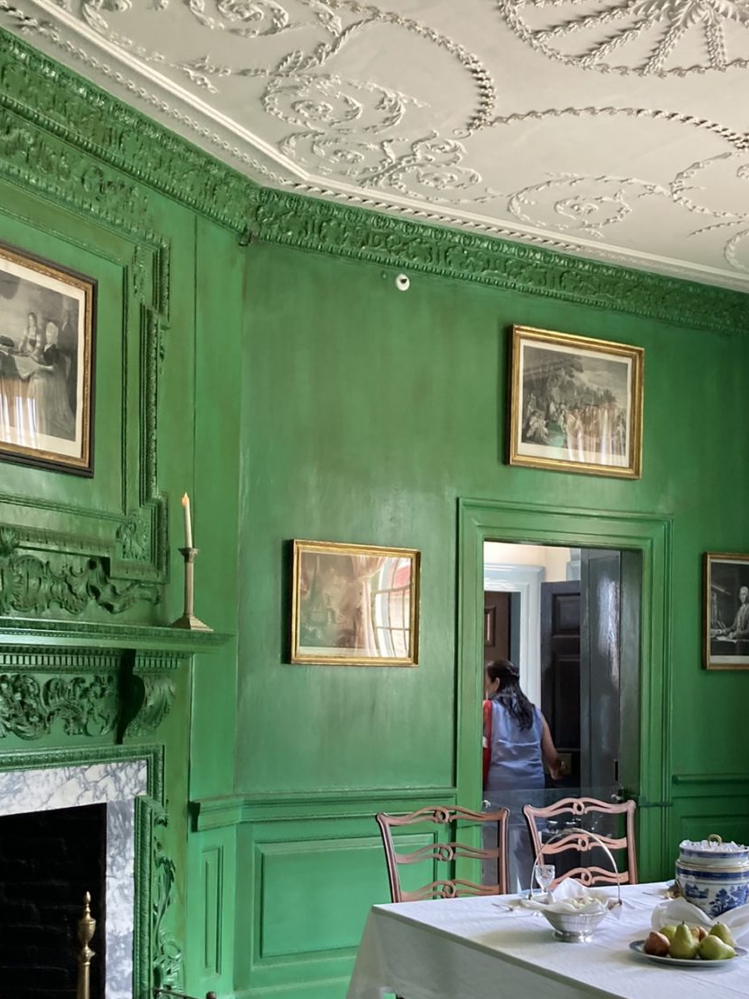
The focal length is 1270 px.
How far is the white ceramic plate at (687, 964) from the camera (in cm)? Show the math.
Opposite edges: (629, 952), (741, 962)
Physical span: about 27.3 cm
Span in pixels = sqrt((741 - 629)^2 + (962 - 952)^2) = 112 px
Distance from the camera = focal length * physical span / span in pixels = 1270 * 27.3 / 112 = 309.6 cm
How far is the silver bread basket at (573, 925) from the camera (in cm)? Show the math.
Opposite edges: (538, 912), (608, 912)
Physical span: about 18.9 cm
Span in pixels = 608 - 538 = 70 px
Distance from the camera = focal length * physical span / span in pixels = 1270 * 18.9 / 70 = 342.9 cm
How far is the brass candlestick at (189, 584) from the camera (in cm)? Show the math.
Opposite edges: (184, 546), (201, 632)
Physical span: about 32.0 cm
Span in pixels = sqrt((201 - 184)^2 + (632 - 546)^2) = 88 px
Distance from the camera = focal length * physical span / span in pixels = 1270 * 32.0 / 88 = 461.8 cm
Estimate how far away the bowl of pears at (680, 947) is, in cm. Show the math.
Opposite edges: (632, 949), (743, 949)
Physical span: about 27.1 cm
Span in pixels = 743 - 632 = 111 px
Distance from the camera = focal length * physical span / span in pixels = 1270 * 27.1 / 111 = 310.1 cm
